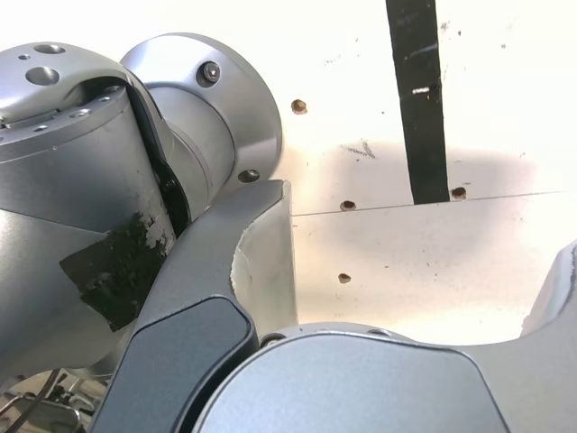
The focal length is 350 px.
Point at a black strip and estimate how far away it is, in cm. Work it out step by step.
Position in the image: (411, 17)
Endpoints: (401, 102), (441, 98)
Span in pixels = √((441 - 401)² + (102 - 98)²) = 40 px
Actual span ≈ 1.9 cm
Depth = focal length × actual span / span in pixels = 350 × 1.9 / 40 = 16.6 cm
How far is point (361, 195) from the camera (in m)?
0.217
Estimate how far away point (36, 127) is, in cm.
9.8
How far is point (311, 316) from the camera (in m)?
0.303
